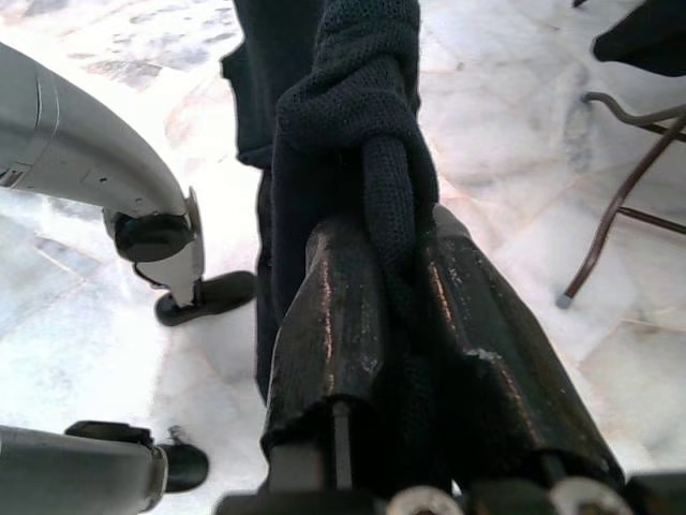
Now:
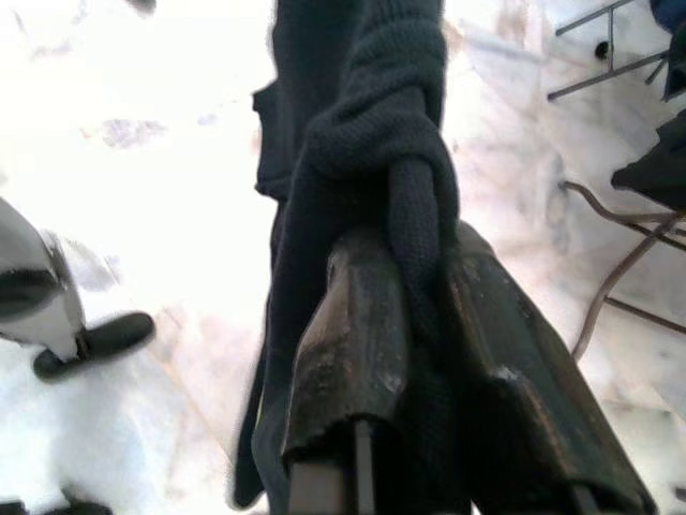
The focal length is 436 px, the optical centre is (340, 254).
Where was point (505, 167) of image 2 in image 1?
[517, 83]
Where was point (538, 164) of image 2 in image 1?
[558, 78]
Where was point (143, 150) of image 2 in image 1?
[134, 88]
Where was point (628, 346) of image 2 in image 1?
[656, 266]
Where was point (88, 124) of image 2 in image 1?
[82, 67]
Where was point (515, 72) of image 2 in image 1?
out of view
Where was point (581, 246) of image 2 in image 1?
[605, 162]
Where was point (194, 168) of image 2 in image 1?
[183, 103]
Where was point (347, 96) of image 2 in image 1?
on the gripper
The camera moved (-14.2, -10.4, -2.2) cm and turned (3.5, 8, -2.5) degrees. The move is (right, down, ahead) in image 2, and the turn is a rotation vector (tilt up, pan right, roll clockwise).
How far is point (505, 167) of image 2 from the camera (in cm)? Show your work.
In image 1: (517, 83)
Lens distortion: small
Corrected for the turn = (517, 83) rotated by (-3.5, -8, 2.5) degrees = (453, 126)
Parallax in x = 453 − 505 = -52 px
Pixels from centre = 453 − 340 = 113 px
Depth = (focal length × move right − pixels from centre × move ahead) ÷ parallax = (436 × (-14.2) − 113 × (-2.2)) ÷ (-52) = (-6191.2 − (-248.6)) ÷ (-52) = -5942.6 ÷ (-52) = 114.3 cm
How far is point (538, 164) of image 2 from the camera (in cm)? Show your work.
In image 1: (558, 78)
Lens distortion: small
Corrected for the turn = (558, 78) rotated by (-3.5, -8, 2.5) degrees = (489, 125)
Parallax in x = 489 − 538 = -49 px
Pixels from centre = 489 − 340 = 149 px
Depth = (focal length × move right − pixels from centre × move ahead) ÷ parallax = (436 × (-14.2) − 149 × (-2.2)) ÷ (-49) = (-6191.2 − (-327.8)) ÷ (-49) = -5863.4 ÷ (-49) = 119.7 cm
